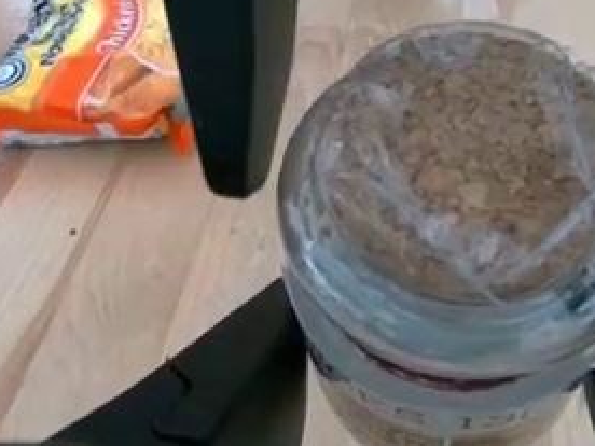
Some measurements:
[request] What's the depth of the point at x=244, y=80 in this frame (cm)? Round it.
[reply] About 7 centimetres from the camera.
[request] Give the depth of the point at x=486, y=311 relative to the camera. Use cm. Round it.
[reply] It's 6 centimetres away.
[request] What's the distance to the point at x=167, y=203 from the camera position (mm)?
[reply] About 320 millimetres from the camera.
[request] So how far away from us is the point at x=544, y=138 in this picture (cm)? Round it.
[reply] Around 6 centimetres.
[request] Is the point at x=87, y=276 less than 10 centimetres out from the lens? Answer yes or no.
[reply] No
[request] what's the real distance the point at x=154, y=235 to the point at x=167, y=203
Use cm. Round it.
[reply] About 2 centimetres apart.
